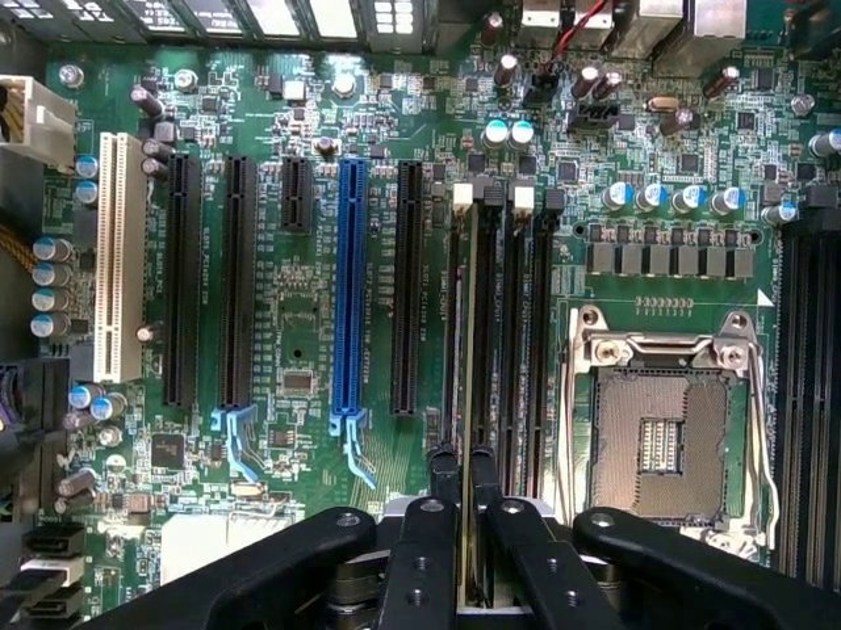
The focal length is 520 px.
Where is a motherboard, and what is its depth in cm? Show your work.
Location: (343, 265)
Opposite edges: (33, 333), (780, 274)
Span in pixels = sqrt((780 - 33)^2 + (333 - 274)^2) = 749 px
Actual span: about 27.4 cm
Distance = focal length * actual span / span in pixels = 520 * 27.4 / 749 = 19.0 cm
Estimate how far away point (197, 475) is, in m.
0.192
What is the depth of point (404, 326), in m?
0.184
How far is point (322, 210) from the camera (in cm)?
19.1
